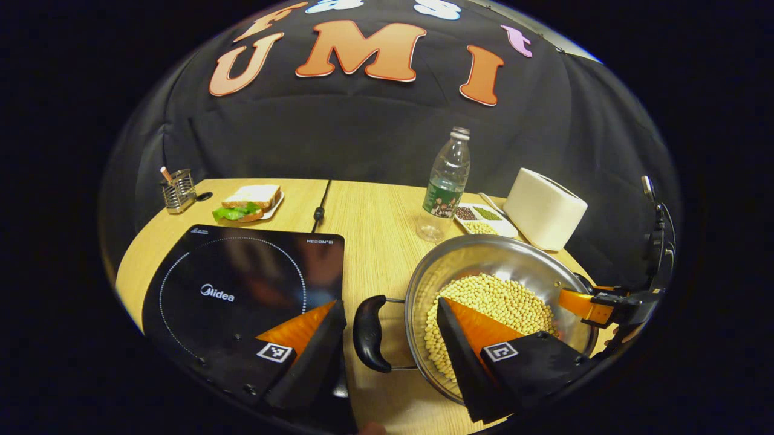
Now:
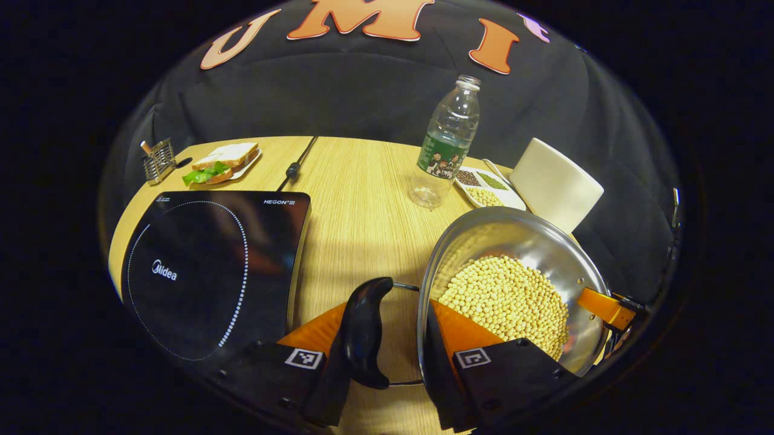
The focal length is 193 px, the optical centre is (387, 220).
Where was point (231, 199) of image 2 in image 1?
[269, 237]
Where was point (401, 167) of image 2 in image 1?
[409, 209]
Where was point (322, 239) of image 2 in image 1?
[352, 271]
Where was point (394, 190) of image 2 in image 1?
[405, 229]
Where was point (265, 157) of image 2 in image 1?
[288, 199]
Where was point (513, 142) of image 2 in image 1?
[505, 171]
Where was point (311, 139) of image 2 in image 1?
[326, 183]
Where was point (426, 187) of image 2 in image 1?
[430, 225]
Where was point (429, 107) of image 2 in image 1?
[427, 150]
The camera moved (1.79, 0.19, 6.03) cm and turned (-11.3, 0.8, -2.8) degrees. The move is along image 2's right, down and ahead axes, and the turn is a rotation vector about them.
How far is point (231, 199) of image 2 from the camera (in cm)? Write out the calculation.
In image 1: (269, 237)
Lens distortion: too large to triangulate
Estimated depth ≈ 15.2 cm
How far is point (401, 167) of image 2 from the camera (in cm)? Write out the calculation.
In image 1: (409, 209)
Lens distortion: too large to triangulate
Estimated depth ≈ 35.8 cm
